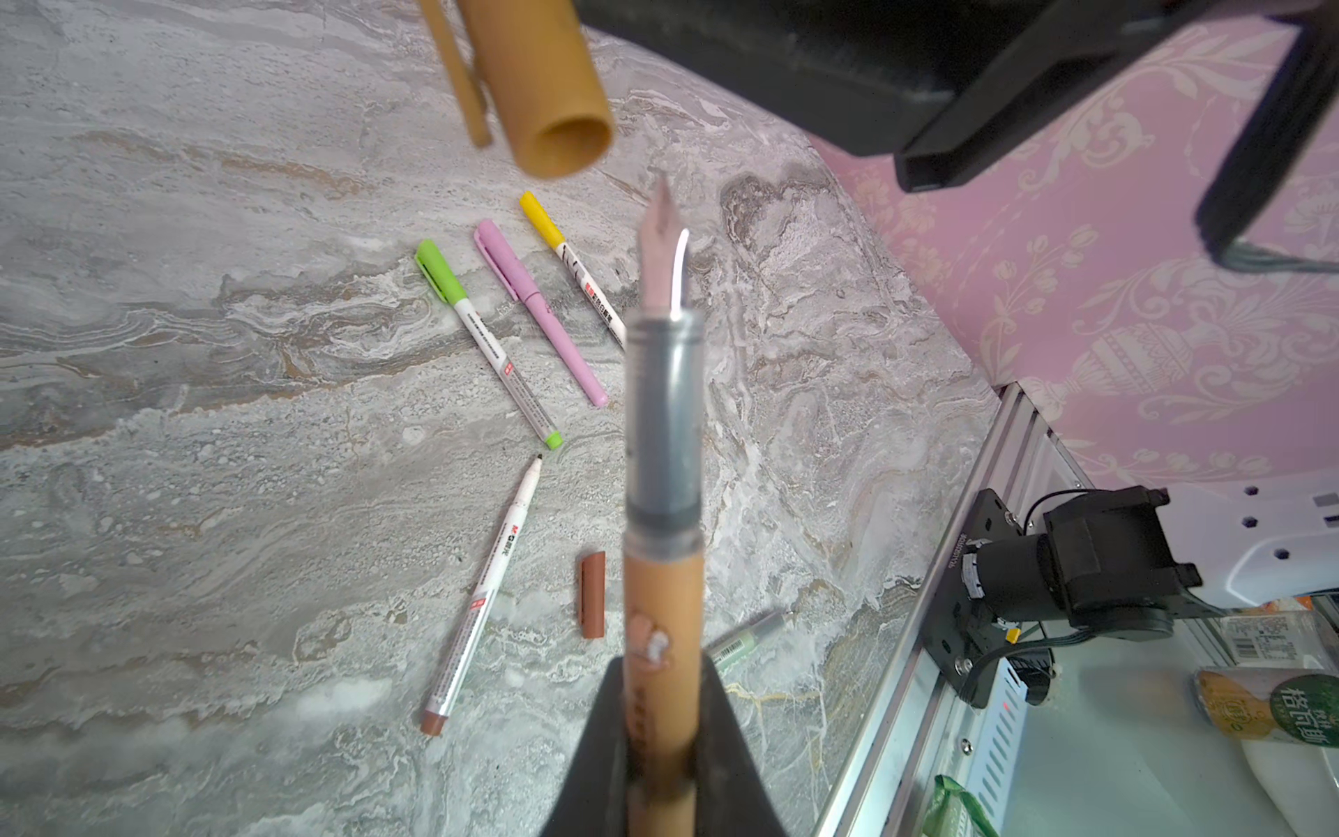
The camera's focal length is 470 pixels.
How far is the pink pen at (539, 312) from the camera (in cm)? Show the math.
Real size ~ 13.6 cm
Opposite edges: (479, 225), (603, 406)
Apparent size = sqrt((603 - 479)**2 + (406 - 225)**2) = 219 px
Distance from the camera = focal length * real size / apparent size = 470 * 13.6 / 219 = 29.2 cm
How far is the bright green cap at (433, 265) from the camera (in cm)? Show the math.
Real size ~ 3.9 cm
Opposite edges: (420, 245), (456, 302)
Apparent size = sqrt((456 - 420)**2 + (302 - 245)**2) = 67 px
Distance from the camera = focal length * real size / apparent size = 470 * 3.9 / 67 = 27.4 cm
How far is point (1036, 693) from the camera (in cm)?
41.0
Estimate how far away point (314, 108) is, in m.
0.293
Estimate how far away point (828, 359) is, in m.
0.447
